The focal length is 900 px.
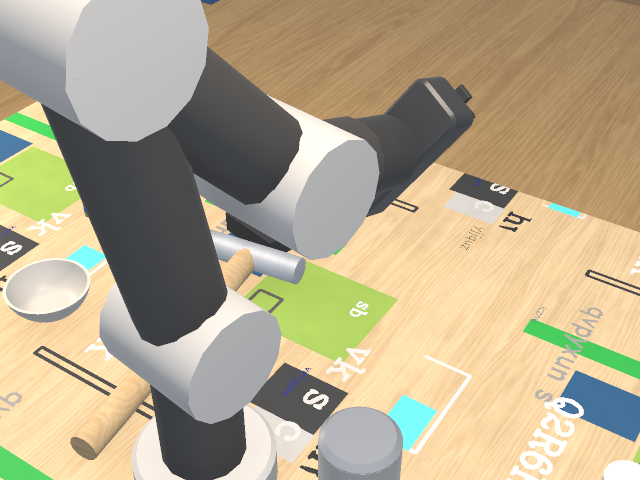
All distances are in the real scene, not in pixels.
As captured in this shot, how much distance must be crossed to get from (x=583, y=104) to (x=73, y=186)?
1.89 m

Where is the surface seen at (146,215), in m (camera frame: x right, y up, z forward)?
(-0.093, 0.013, 0.484)

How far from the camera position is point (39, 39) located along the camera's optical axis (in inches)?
15.36

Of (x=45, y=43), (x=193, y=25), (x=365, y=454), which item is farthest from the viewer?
(x=365, y=454)

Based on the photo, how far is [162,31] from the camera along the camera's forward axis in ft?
1.36

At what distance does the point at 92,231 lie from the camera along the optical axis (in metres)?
0.94

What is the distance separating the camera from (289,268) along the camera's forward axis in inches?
33.95

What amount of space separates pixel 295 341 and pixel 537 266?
26.2cm

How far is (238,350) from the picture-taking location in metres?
0.57

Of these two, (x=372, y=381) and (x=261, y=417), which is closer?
(x=261, y=417)

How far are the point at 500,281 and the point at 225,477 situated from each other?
359 mm

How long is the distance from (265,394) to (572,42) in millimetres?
2403

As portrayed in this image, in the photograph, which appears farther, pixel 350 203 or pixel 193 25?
pixel 350 203

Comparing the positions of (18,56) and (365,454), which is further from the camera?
(365,454)

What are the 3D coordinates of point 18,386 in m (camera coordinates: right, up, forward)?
(-0.258, -0.125, 0.772)

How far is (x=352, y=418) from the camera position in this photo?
57.1cm

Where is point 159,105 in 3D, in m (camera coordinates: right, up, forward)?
(-0.077, 0.065, 0.433)

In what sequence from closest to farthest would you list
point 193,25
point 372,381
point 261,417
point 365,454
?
point 193,25 < point 365,454 < point 261,417 < point 372,381

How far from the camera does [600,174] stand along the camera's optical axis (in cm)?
228.3

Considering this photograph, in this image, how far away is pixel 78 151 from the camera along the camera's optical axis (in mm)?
452

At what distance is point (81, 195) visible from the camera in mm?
485

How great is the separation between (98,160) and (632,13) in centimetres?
294.2

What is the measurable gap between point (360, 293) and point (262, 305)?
3.74 inches
